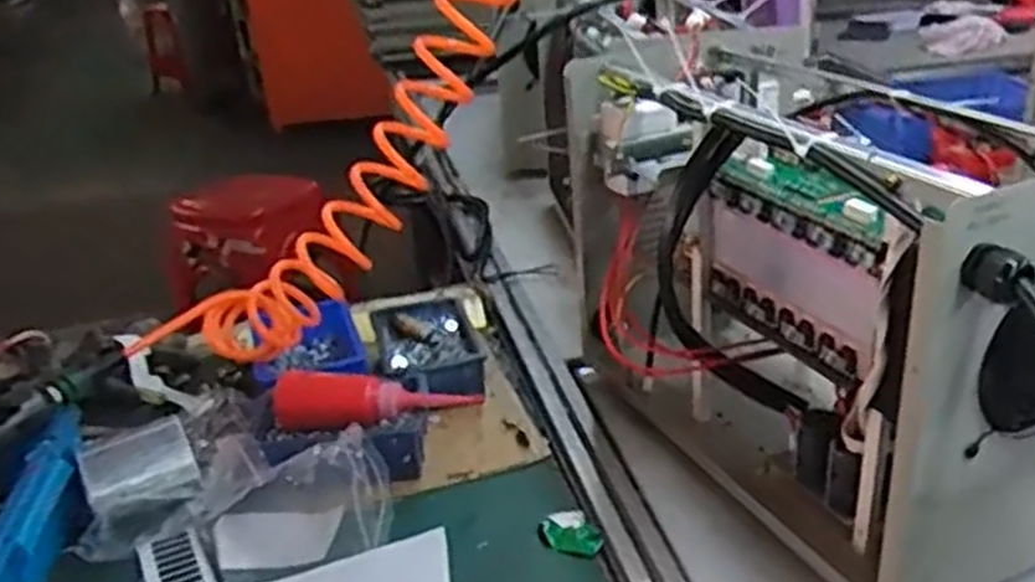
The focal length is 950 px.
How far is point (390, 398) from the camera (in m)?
0.781
